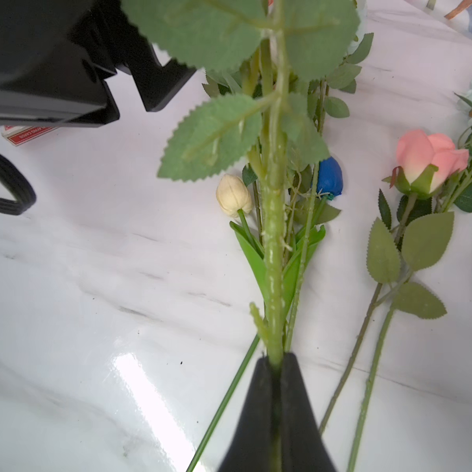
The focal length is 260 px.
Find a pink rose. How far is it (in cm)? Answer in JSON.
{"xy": [423, 150], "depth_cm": 24.5}
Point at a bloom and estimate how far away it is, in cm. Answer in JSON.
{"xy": [234, 199], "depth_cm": 26.3}
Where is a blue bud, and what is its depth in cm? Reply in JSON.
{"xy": [331, 174], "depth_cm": 27.1}
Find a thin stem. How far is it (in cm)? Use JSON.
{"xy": [215, 418], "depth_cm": 22.8}
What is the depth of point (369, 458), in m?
0.217
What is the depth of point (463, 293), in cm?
25.7
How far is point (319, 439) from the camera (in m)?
0.064
